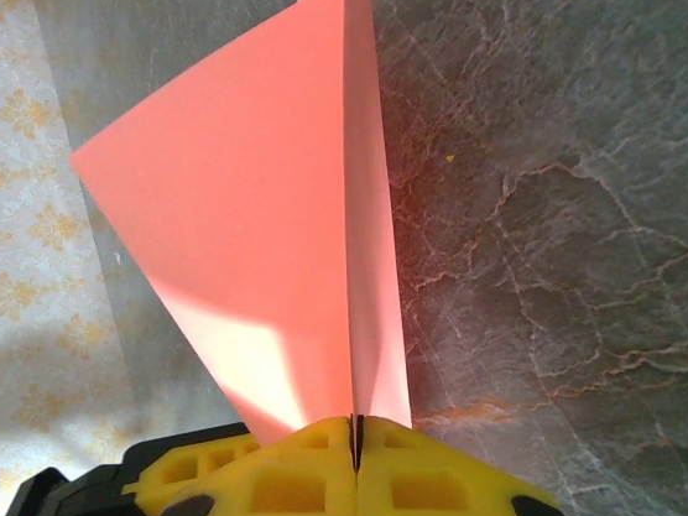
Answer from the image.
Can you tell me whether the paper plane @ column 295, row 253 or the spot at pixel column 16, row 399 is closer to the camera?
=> The paper plane @ column 295, row 253.
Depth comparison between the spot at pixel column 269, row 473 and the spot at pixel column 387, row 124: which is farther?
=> The spot at pixel column 387, row 124.
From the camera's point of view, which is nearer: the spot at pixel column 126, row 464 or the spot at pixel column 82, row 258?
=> The spot at pixel column 126, row 464.
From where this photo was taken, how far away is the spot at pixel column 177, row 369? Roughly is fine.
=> About 36 centimeters.
